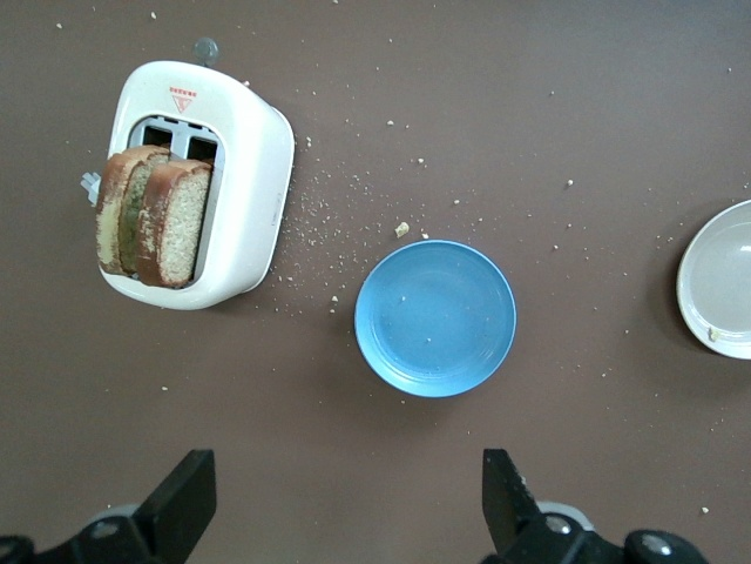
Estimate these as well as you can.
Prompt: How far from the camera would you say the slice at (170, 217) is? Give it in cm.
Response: 35.0 centimetres

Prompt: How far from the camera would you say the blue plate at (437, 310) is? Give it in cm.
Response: 57.3 centimetres

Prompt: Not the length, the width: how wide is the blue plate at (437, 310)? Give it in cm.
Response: 19.7 centimetres

